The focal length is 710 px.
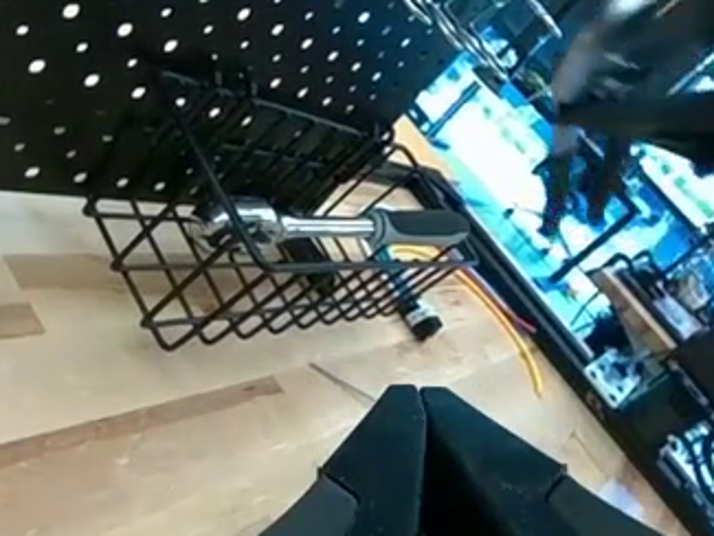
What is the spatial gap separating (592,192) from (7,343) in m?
0.263

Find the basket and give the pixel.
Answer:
[233,275]

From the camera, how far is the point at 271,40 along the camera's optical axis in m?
0.360

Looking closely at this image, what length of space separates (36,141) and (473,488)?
0.300 metres

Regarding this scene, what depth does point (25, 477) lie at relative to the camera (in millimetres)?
264

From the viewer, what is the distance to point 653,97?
0.988ft

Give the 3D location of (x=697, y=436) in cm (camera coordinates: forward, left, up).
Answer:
(77.4, -37.3, -18.4)

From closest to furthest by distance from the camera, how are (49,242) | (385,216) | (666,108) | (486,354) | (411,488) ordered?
1. (411,488)
2. (666,108)
3. (49,242)
4. (385,216)
5. (486,354)

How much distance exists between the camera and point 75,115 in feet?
1.046

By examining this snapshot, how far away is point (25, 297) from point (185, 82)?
0.413ft

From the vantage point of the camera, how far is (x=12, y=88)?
0.288 metres

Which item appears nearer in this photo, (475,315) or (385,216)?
(385,216)

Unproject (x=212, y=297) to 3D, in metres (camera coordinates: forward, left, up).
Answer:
(0.432, 0.088, -0.018)

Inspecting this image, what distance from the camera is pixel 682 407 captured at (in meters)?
0.759

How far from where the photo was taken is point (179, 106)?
0.354 meters

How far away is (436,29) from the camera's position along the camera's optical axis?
43.6 cm

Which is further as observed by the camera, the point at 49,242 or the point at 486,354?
the point at 486,354

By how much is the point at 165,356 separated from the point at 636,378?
70.3cm
